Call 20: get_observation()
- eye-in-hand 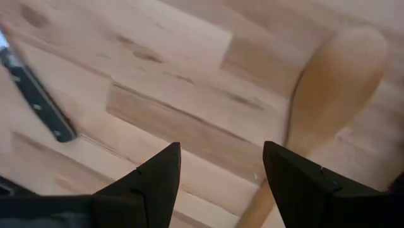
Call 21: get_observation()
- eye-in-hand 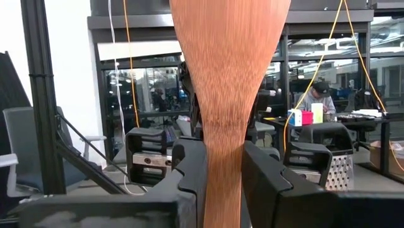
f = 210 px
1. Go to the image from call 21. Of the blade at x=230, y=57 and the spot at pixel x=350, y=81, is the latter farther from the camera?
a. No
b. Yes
b
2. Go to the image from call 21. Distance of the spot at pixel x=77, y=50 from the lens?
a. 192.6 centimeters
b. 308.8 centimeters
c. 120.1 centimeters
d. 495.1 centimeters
b
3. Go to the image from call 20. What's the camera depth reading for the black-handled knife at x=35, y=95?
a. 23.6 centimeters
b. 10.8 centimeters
a
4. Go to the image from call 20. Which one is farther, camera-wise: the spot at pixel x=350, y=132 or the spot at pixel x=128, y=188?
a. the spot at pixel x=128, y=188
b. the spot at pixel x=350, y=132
b
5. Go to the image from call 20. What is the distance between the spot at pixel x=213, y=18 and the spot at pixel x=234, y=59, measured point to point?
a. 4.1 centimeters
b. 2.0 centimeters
a
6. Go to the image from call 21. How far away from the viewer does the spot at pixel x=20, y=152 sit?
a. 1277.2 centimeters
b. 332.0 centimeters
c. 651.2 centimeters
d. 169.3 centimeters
d
